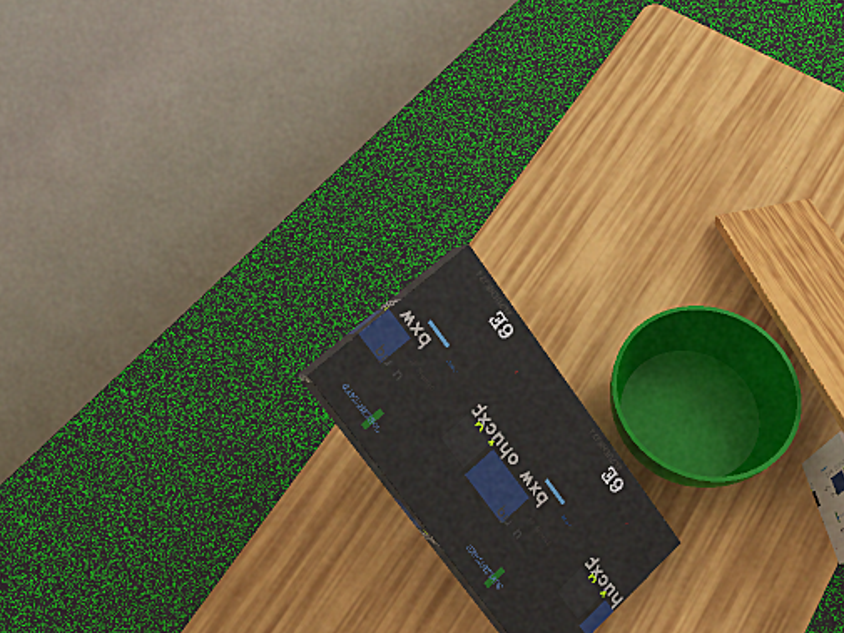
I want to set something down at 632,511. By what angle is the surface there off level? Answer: approximately 31 degrees
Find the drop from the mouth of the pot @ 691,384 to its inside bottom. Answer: approximately 1.7 in
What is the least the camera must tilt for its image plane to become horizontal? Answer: approximately 26 degrees
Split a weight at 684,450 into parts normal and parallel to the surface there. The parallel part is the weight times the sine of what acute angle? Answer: approximately 0 degrees
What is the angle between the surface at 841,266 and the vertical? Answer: approximately 71 degrees
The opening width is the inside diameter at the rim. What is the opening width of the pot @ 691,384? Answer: approximately 4.4 in
